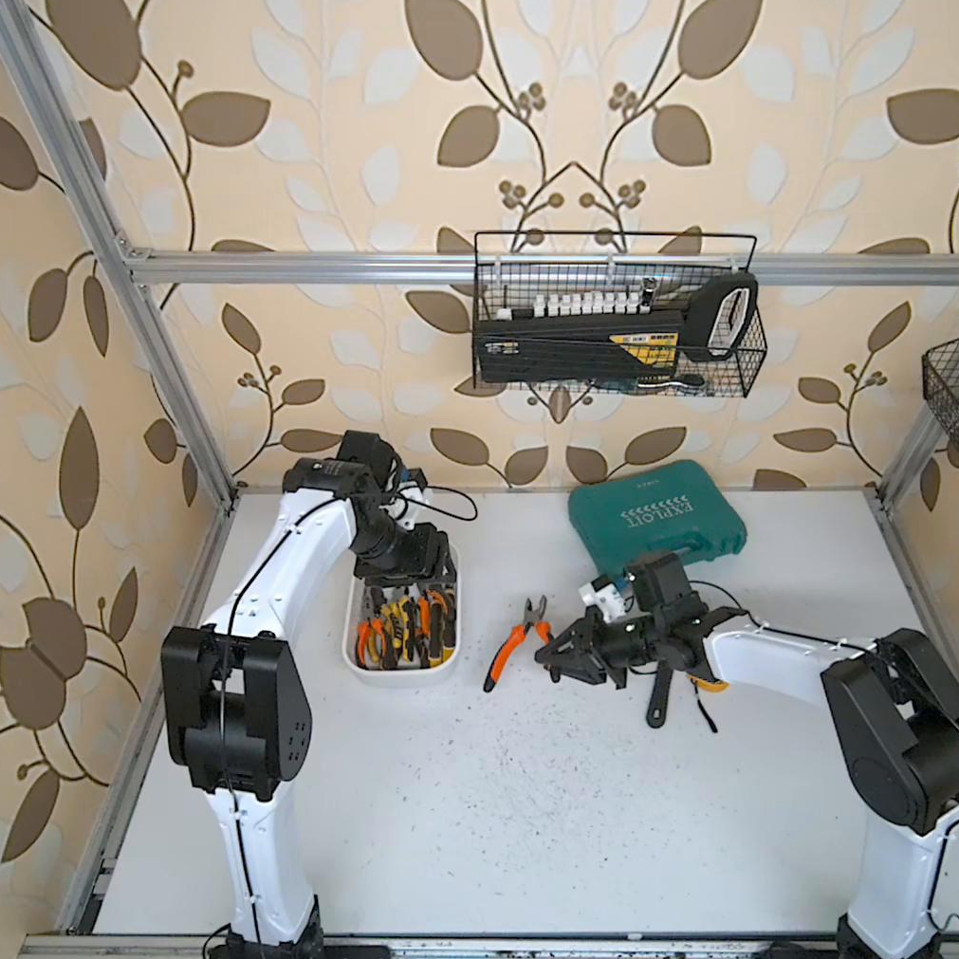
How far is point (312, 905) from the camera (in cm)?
67.9
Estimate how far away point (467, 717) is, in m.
0.963
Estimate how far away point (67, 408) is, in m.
0.858
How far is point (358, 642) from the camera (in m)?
0.999
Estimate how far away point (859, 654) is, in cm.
55.8
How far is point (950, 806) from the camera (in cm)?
54.8
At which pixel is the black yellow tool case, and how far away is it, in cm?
(513, 349), 84.6 cm
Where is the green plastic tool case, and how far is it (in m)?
(672, 513), 1.133 m
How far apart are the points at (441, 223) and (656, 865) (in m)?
0.853
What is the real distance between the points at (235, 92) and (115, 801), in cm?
89.7
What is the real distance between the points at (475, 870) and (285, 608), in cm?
46.1
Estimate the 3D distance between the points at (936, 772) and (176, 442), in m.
1.113
